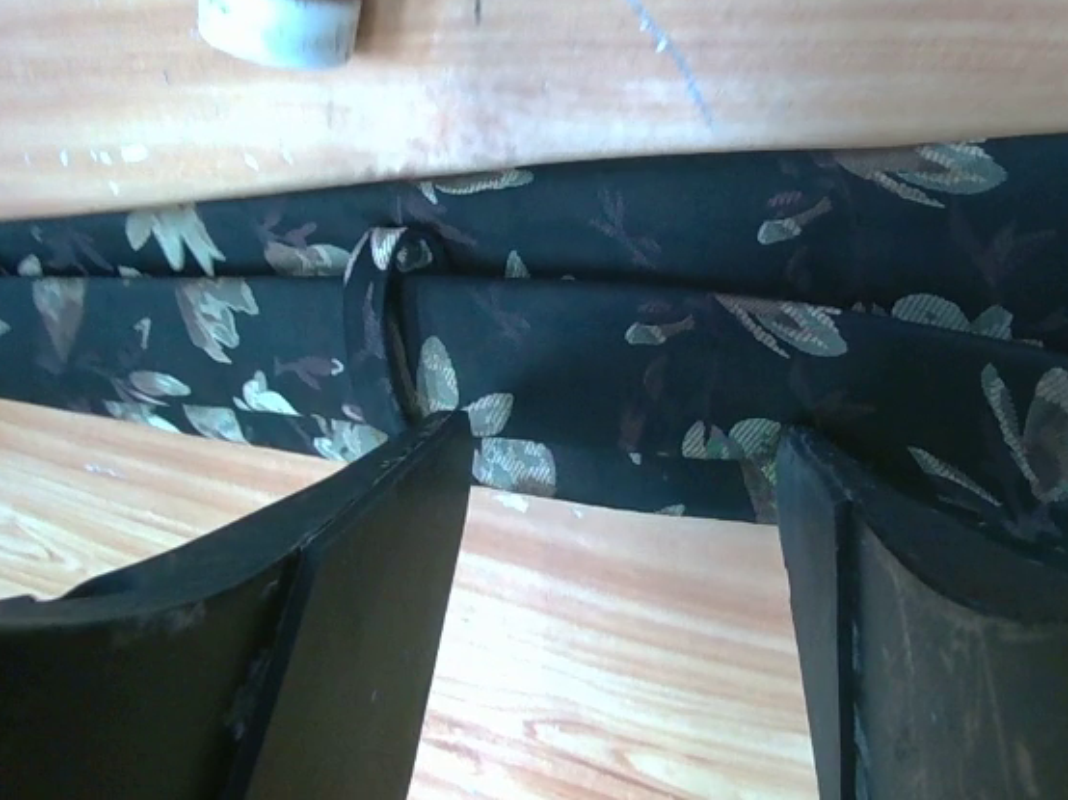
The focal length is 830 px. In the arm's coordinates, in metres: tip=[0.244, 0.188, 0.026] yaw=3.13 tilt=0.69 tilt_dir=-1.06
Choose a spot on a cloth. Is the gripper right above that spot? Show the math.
Cloth: pixel (924, 317)
Going straight down, the gripper lands at: (635, 418)
Offset right in the picture ≈ 0.049 m
Offset up in the picture ≈ 0.023 m
Picture right, in the arm's axes = (cos(yaw), sin(yaw)) = (cos(3.13), sin(3.13)) = (-1.000, 0.012)
Picture up, in the arm's axes = (-sin(yaw), cos(yaw)) = (-0.012, -1.000)
Move = offset right × picture right + offset up × picture up = 0.049 × (-1.000, 0.012) + 0.023 × (-0.012, -1.000) = (-0.049, -0.022) m
Target = tip + move = (0.244, 0.188) + (-0.049, -0.022) = (0.195, 0.166) m
Length of the move = √((-0.049)² + (-0.022)²) = 0.054 m
Lined up (within 0.02 m)? 0.054 ≥ 0.02, so no
